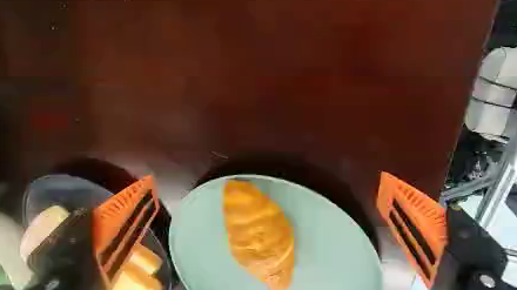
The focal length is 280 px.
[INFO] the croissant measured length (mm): 96
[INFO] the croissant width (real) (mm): 67
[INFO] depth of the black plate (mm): 384
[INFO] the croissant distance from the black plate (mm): 287
